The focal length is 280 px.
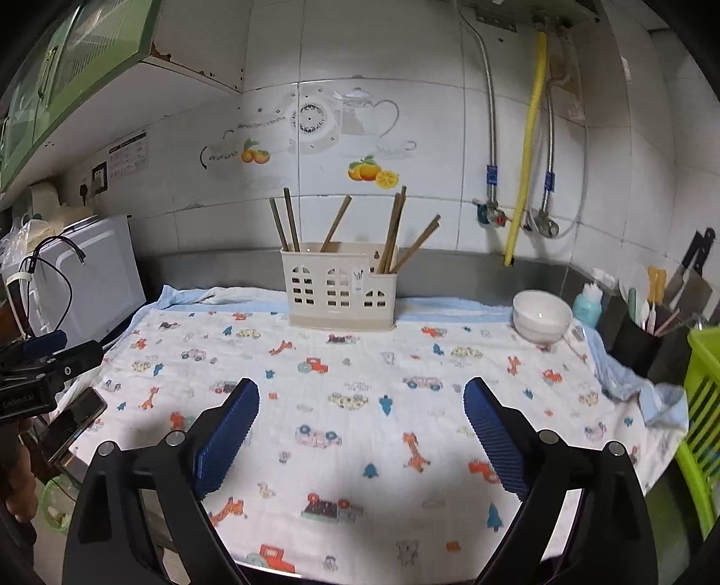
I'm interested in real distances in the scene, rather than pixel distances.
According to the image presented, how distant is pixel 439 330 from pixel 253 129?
0.55m

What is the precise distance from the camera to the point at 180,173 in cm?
49.3

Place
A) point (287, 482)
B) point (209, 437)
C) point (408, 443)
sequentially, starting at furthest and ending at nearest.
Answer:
point (408, 443) → point (287, 482) → point (209, 437)

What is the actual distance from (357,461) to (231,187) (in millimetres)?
563

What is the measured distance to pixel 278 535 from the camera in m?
0.18

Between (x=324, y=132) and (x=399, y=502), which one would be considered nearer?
(x=399, y=502)

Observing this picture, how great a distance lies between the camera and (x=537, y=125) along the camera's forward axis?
0.41 m

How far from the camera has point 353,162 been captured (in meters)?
0.49

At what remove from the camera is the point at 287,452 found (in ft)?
0.89

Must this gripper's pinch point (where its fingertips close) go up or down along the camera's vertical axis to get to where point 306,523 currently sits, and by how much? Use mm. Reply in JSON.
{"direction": "down", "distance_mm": 166}

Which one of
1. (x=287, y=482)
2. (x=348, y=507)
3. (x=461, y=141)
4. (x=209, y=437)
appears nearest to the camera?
(x=209, y=437)

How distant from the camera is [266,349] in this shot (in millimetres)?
440

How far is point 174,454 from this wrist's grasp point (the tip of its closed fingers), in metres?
0.09

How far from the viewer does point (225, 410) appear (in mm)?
83

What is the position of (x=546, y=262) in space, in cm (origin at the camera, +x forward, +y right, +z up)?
(53.9, 44.2, 10.3)

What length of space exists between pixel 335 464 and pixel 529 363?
347mm

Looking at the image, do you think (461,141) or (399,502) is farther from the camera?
(461,141)

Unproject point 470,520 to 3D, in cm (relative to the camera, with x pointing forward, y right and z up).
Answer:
(19.0, 10.6, -20.6)

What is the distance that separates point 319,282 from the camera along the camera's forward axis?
0.46 metres

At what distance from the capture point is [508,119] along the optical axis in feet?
1.36

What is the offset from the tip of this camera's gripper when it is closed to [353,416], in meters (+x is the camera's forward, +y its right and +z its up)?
(0.192, -0.008, -0.099)

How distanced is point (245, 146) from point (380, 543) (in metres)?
0.67

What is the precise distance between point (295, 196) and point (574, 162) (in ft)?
2.12

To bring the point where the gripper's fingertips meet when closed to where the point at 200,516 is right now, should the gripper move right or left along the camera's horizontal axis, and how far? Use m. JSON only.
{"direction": "left", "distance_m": 0.037}

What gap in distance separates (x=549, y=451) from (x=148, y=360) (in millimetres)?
548

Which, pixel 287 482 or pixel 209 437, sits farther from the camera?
pixel 287 482

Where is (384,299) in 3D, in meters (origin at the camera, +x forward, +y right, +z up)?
(0.470, 0.044, 0.011)
